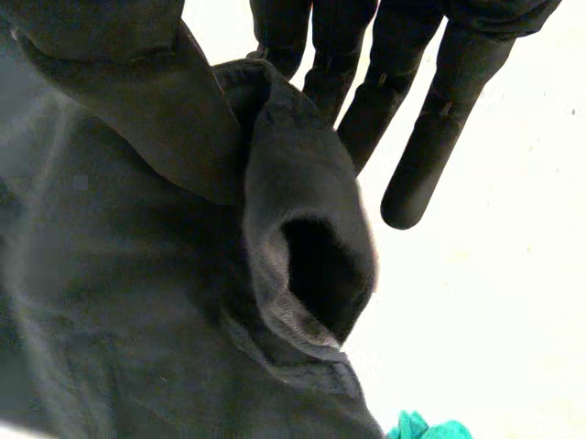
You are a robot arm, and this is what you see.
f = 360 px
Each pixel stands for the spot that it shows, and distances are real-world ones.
[request] How far off is the point at <533, 179> from the point at <572, 244>? No need to be exact.
[reply] 120 mm
[request] How far from the point at <498, 353> is the point at <396, 135>? No need to be exact.
[reply] 434 mm
[request] what depth is the point at <464, 282> at
No need to be exact.
[reply] 651 mm
[request] Find the depth of the point at <470, 165>. No need to be exact.
[reply] 626 mm
[request] please estimate depth for the point at <499, 141>
No need to be exact.
[reply] 601 mm
[request] Hey, which is nearer the camera, the point at <533, 179> or the point at <396, 135>?
[reply] The point at <533, 179>
[request] how far away is the point at <498, 353> from the camera in this shot
No need to be exact.
[reply] 638 mm
[request] Estimate depth: the point at <572, 244>. No need to be exact.
[reply] 573 mm
